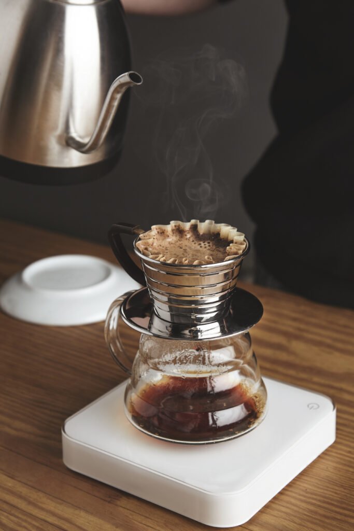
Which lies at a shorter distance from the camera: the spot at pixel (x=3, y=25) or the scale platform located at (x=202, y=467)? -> the scale platform located at (x=202, y=467)
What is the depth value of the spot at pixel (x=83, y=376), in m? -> 0.953 m
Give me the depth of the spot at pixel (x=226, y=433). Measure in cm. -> 77.5 cm
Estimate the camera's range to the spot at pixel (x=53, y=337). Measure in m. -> 1.043 m
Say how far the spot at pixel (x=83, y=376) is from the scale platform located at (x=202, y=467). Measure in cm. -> 22.6 cm
